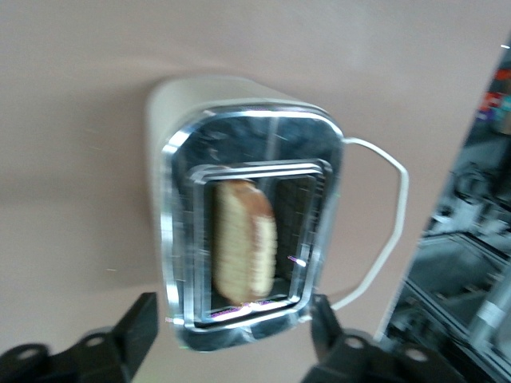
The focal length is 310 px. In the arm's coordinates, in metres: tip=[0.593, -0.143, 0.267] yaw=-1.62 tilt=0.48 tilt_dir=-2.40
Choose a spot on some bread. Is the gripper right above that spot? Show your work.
Bread: pixel (245, 229)
Where the gripper would land: (200, 222)
Error right in the image ~ 0.027 m
Error up in the image ~ 0.004 m
Image right, in the arm's axes = (cos(yaw), sin(yaw)) = (cos(-1.62), sin(-1.62)) = (-0.049, -0.999)
Image up, in the arm's axes = (-sin(yaw), cos(yaw)) = (0.999, -0.049)
Move = error right * image right + error up * image up = 0.027 * (-0.049, -0.999) + 0.004 * (0.999, -0.049) = (0.003, -0.027) m
New position = tip + move = (0.593, -0.143) + (0.003, -0.027) = (0.596, -0.170) m
Length of the move = sqrt(0.003**2 + (-0.027)**2) = 0.027 m
Lined up (within 0.02 m)? 0.027 >= 0.02, so no
